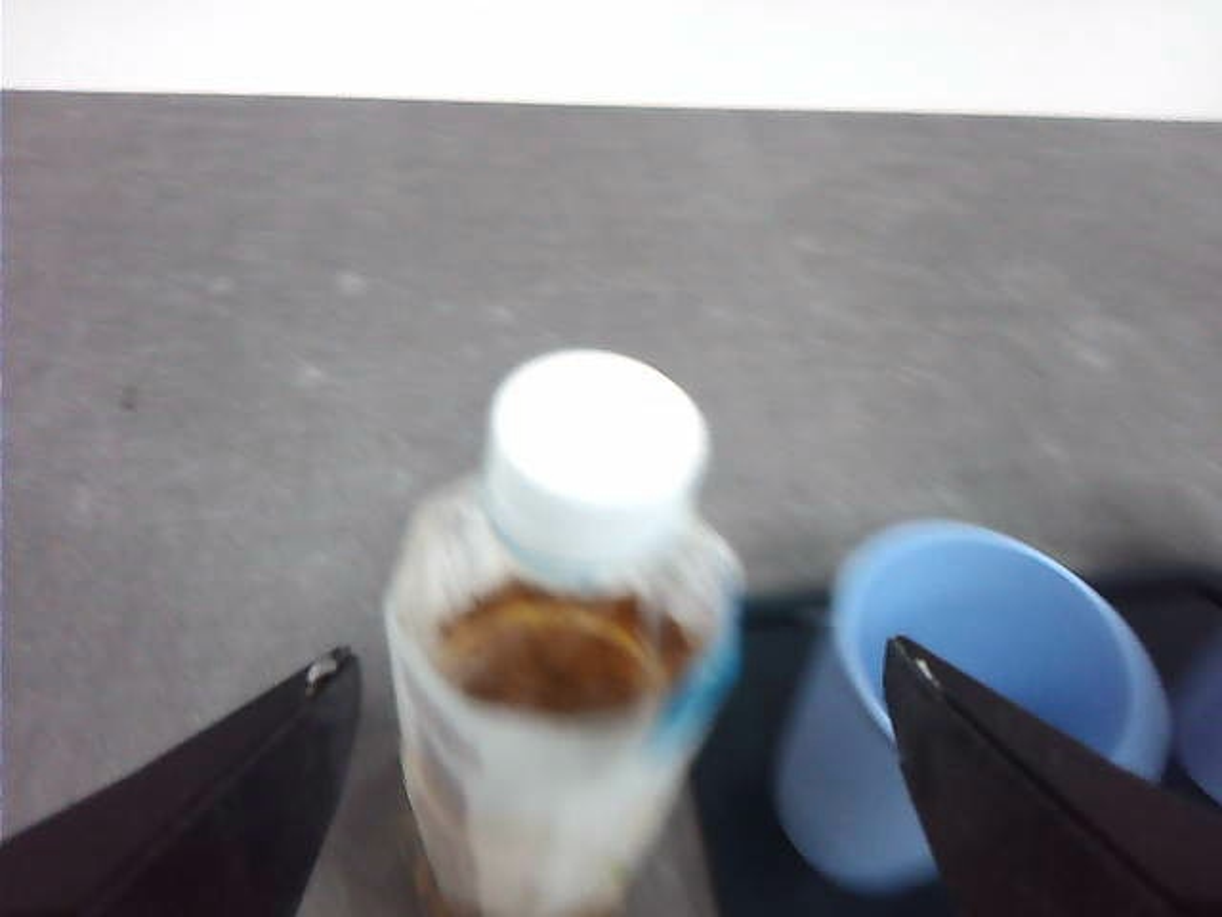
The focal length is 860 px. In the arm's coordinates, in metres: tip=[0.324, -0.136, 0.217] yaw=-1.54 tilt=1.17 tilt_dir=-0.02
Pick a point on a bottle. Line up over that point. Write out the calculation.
Bottle: at (575, 633)
Spot straight below the gripper: (617, 738)
Offset right in the picture ≈ -0.008 m
Offset up in the picture ≈ 0.009 m
Picture right, in the arm's axes = (cos(yaw), sin(yaw)) = (cos(-1.54), sin(-1.54)) = (0.031, -1.000)
Picture up, in the arm's axes = (-sin(yaw), cos(yaw)) = (1.000, 0.031)
Move = offset right × picture right + offset up × picture up = -0.008 × (0.031, -1.000) + 0.009 × (1.000, 0.031) = (0.009, 0.008) m
Target = tip + move = (0.324, -0.136) + (0.009, 0.008) = (0.333, -0.128) m
Length of the move = √(0.009² + 0.008²) = 0.012 m
Lined up to begin with (within 0.02 m)? 0.012 < 0.02, so yes
